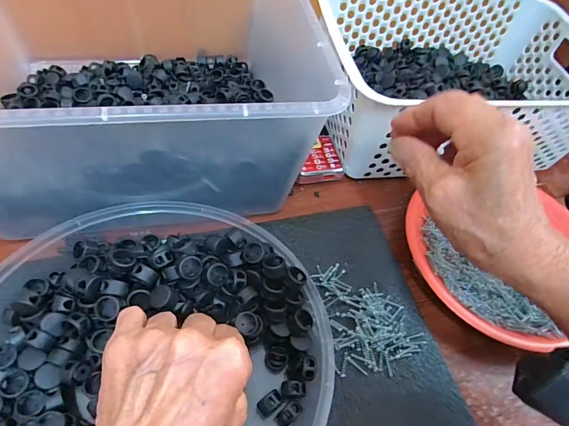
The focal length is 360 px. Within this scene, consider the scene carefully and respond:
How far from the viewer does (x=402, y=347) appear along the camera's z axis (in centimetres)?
27.8

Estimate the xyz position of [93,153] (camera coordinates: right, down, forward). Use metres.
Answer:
(-0.123, -0.037, 0.246)

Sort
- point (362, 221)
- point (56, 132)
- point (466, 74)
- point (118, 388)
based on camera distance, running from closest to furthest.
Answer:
point (118, 388) < point (56, 132) < point (362, 221) < point (466, 74)

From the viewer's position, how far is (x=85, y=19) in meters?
0.462

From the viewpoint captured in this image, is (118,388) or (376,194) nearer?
(118,388)

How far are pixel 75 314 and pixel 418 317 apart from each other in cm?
26.1

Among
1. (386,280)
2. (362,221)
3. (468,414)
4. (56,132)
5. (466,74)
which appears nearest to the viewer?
(56,132)

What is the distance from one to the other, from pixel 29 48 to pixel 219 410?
465 mm

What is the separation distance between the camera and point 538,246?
7.52 inches

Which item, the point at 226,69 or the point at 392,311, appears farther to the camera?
the point at 226,69

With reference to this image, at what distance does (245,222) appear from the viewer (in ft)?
0.972

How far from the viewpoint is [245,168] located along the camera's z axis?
291 mm

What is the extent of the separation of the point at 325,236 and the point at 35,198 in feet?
0.762

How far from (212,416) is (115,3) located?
0.487 meters

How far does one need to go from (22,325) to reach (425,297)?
31.6 centimetres

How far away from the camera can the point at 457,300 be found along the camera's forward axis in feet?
0.987

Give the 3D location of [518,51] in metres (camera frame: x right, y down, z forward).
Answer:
(0.309, -0.210, 0.481)

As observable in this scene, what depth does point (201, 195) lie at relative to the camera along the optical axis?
0.304 metres

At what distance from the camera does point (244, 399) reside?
0.641 feet

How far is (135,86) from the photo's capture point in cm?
41.3

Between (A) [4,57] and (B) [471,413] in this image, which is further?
(A) [4,57]

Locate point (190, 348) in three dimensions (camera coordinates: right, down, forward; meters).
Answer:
(-0.046, 0.067, 0.176)

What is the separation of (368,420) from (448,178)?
17.9cm
